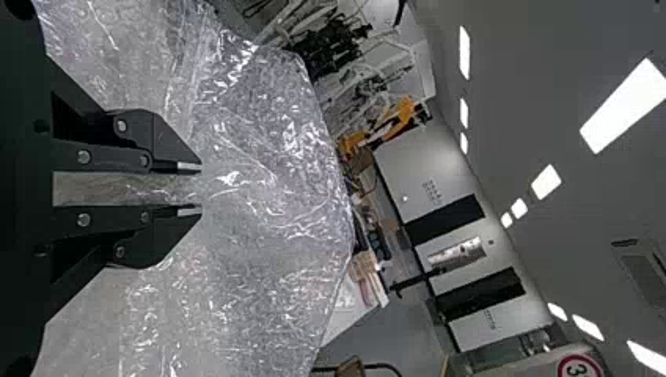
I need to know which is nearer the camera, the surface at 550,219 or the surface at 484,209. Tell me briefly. The surface at 550,219.
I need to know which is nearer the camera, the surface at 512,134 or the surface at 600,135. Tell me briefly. The surface at 600,135.
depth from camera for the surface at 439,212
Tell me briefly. Maybe 10.13m.
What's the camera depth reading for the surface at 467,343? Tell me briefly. Approximately 9.25m.
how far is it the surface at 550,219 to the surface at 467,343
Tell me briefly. It's about 5.44m.
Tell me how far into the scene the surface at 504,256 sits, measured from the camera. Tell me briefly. It's about 9.35m away.
